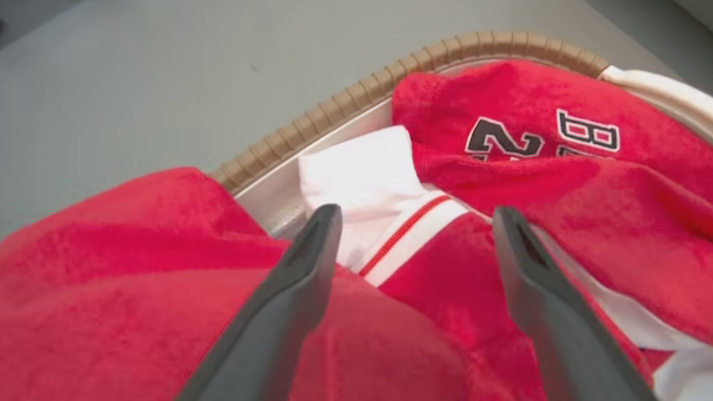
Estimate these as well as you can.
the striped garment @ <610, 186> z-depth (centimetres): 13.1
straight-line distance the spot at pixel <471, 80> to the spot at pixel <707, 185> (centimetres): 9.9
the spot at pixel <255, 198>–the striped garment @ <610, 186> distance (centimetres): 14.4
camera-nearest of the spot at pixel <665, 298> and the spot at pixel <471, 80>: spot at pixel <665, 298>
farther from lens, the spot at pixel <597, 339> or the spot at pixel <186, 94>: spot at pixel <186, 94>
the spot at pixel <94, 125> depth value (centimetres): 35.2
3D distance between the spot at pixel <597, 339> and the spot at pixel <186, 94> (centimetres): 36.3
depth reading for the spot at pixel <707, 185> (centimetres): 12.6
